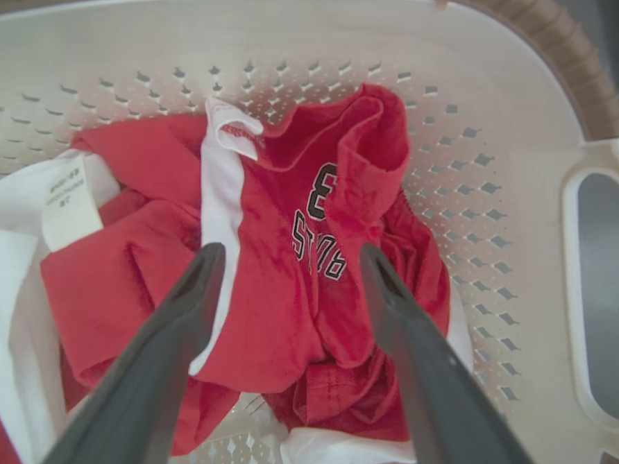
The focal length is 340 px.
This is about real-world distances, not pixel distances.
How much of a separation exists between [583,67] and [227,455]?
0.860 feet

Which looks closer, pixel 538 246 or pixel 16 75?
pixel 16 75

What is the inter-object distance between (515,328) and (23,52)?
23.0 centimetres

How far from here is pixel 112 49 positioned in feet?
0.415

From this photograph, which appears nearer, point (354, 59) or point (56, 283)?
point (56, 283)

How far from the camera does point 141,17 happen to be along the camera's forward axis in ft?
0.383

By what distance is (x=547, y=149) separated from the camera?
13.4 centimetres

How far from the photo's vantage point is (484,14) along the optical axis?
12.4cm

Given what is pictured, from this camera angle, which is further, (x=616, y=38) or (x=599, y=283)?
(x=599, y=283)

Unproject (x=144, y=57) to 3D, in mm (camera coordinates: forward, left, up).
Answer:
(136, 68, 72)

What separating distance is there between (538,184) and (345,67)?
0.096 m

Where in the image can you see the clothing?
[273, 303]

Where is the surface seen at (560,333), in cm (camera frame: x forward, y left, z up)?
(14.4, -10.6, -4.3)

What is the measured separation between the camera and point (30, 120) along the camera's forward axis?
5.67 inches

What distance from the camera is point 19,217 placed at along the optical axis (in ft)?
0.473

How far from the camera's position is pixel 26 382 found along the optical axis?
5.15 inches

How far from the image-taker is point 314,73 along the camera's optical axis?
0.156 metres

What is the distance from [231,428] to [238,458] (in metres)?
0.021
